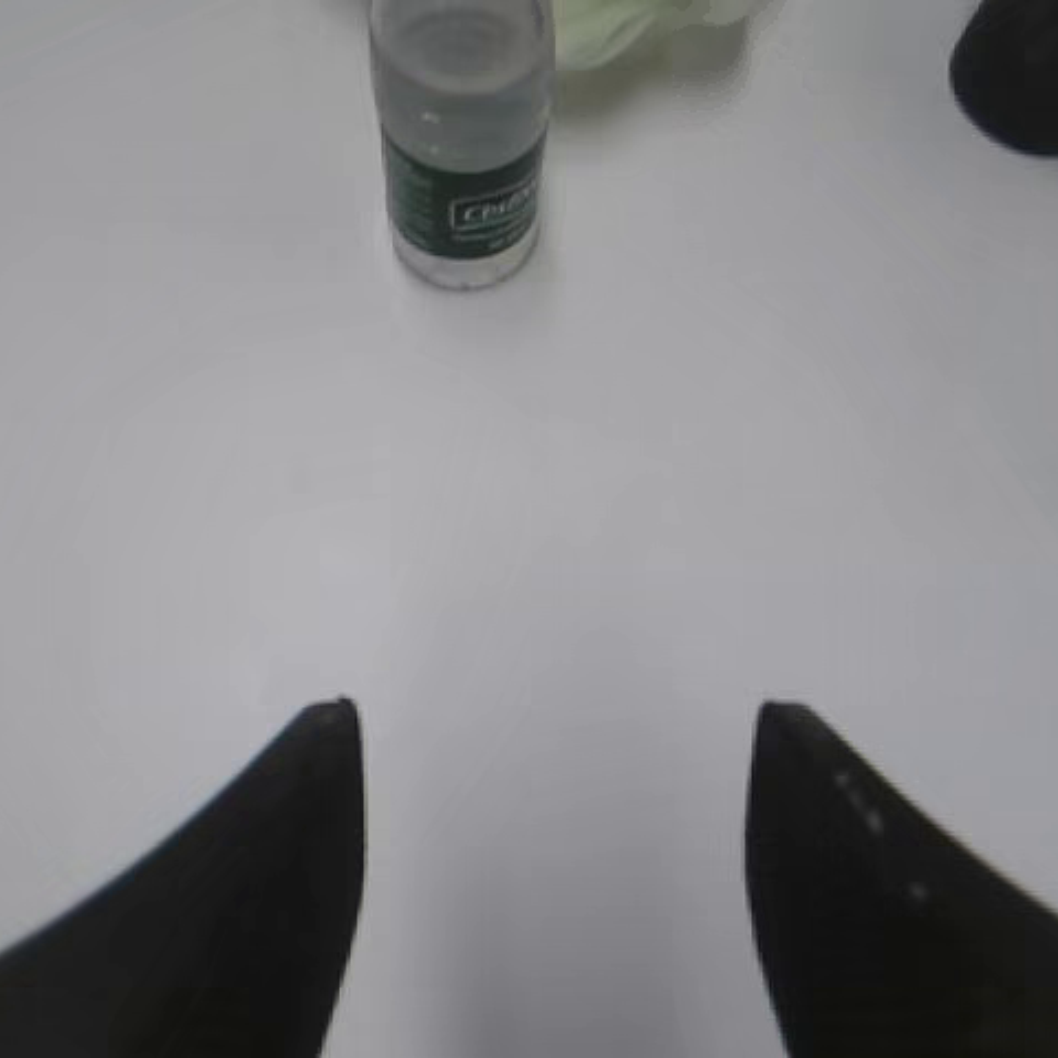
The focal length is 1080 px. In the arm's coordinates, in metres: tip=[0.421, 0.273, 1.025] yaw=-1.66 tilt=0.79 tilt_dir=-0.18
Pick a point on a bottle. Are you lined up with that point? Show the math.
Bottle: at (466, 67)
Spot straight below the gripper: (471, 916)
Offset right in the image ≈ -0.013 m
Offset up in the image ≈ 0.233 m
Image right, in the arm's axes = (cos(yaw), sin(yaw)) = (cos(-1.66), sin(-1.66)) = (-0.089, -0.996)
Image up, in the arm's axes = (-sin(yaw), cos(yaw)) = (0.996, -0.089)
Move = offset right × image right + offset up × image up = -0.013 × (-0.089, -0.996) + 0.233 × (0.996, -0.089) = (0.233, -0.008) m
New position = tip + move = (0.421, 0.273) + (0.233, -0.008) = (0.654, 0.265) m
Length of the move = √(0.233² + (-0.008)²) = 0.233 m
Lined up (within 0.02 m)? 0.233 ≥ 0.02, so no
